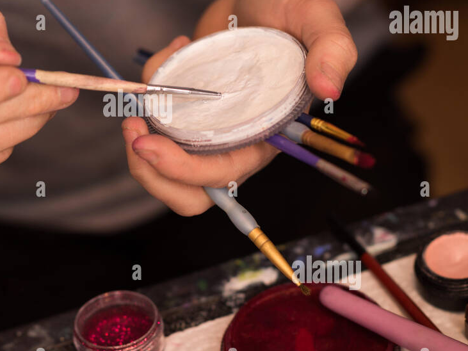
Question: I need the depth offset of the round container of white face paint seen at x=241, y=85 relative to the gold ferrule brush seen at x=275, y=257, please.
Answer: Roughly 8.1 cm.

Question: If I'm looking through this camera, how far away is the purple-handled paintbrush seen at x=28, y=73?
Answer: Roughly 46.0 cm.

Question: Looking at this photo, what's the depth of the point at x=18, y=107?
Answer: Roughly 46.7 cm.

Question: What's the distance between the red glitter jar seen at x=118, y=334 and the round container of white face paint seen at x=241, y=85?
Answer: Roughly 12.8 cm.

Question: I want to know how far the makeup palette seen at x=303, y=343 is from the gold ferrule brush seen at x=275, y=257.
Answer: Roughly 5.4 cm.

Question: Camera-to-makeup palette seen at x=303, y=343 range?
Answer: Roughly 47.1 cm.

